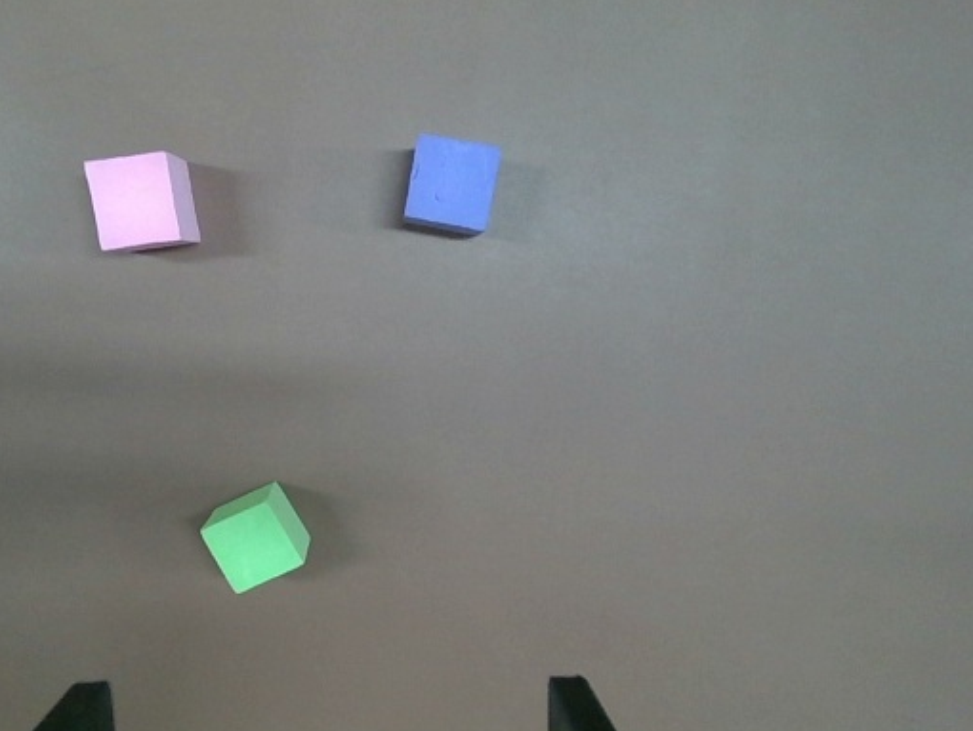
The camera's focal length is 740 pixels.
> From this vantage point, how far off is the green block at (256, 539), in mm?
565 mm.
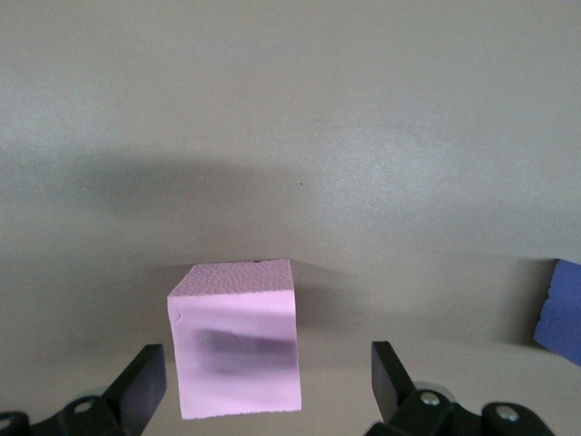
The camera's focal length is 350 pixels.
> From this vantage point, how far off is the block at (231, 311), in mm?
155 mm.
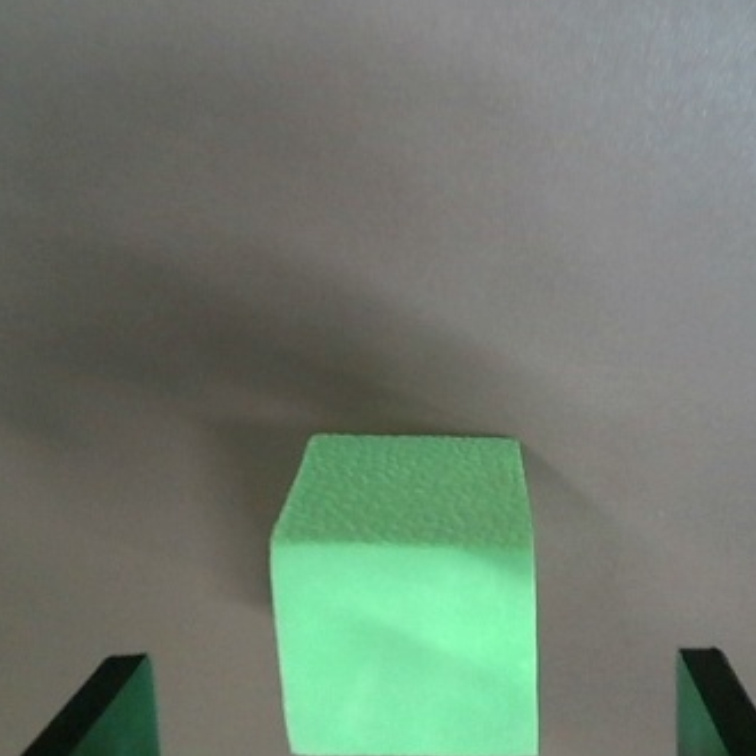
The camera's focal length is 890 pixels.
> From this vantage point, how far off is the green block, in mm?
187 mm.
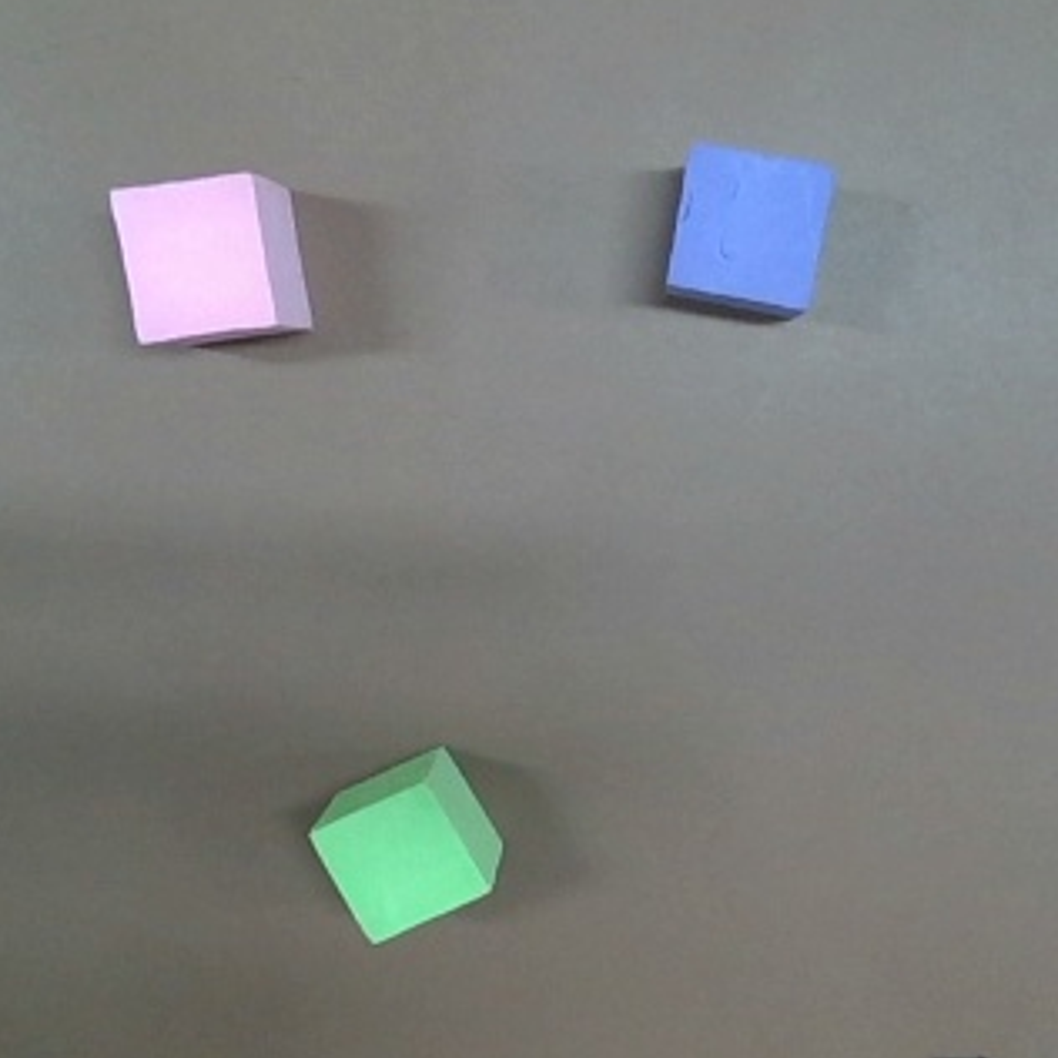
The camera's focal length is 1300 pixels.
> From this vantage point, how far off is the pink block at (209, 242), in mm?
521 mm.
